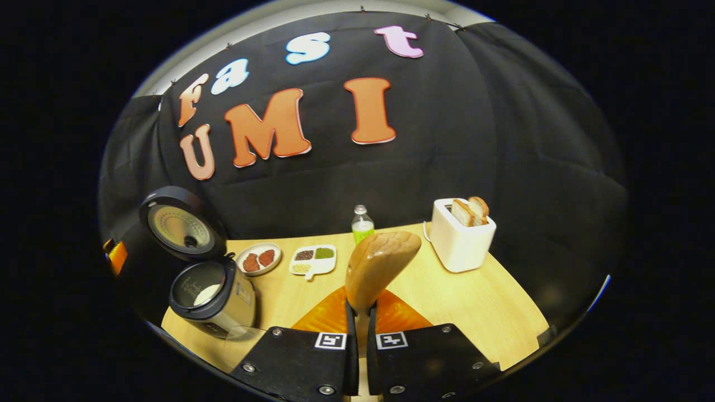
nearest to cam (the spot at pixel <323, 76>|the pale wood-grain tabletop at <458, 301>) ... pale wood-grain tabletop at <458, 301>
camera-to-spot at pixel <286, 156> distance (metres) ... 0.61
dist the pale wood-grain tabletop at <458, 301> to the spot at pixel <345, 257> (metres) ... 0.37
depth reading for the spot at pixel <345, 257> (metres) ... 0.56
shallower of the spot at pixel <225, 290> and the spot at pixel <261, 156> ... spot at pixel <225, 290>
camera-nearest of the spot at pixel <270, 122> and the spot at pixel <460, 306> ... spot at pixel <460, 306>
